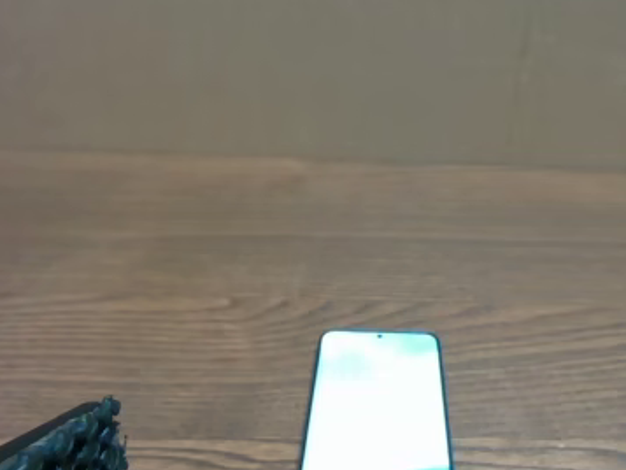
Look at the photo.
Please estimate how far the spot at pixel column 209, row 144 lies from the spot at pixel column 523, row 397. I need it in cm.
That's roughly 42.6 centimeters.
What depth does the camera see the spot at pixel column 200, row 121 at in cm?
Around 60.9 centimeters.
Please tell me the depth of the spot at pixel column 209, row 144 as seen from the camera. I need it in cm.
That's 62.2 centimeters.
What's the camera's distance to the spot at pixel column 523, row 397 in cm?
Maybe 31.5 centimeters.
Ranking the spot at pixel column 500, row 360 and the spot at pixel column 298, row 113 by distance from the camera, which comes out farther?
Probably the spot at pixel column 298, row 113.
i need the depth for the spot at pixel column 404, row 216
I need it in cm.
About 49.9 centimeters.
